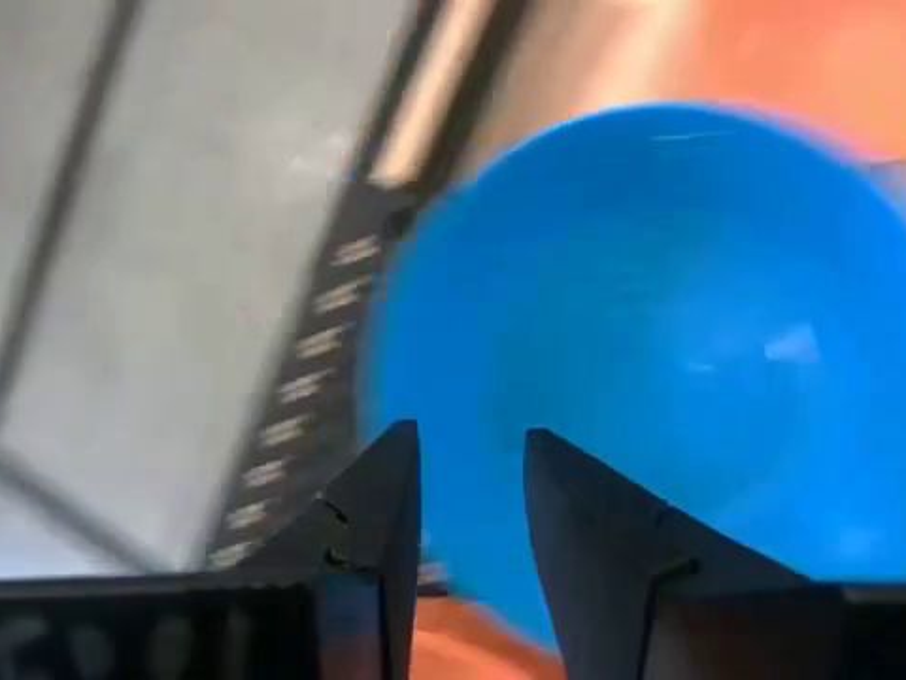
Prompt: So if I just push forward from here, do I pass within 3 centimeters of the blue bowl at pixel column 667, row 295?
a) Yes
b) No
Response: b) No

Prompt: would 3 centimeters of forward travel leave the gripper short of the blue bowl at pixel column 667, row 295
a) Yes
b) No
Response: a) Yes

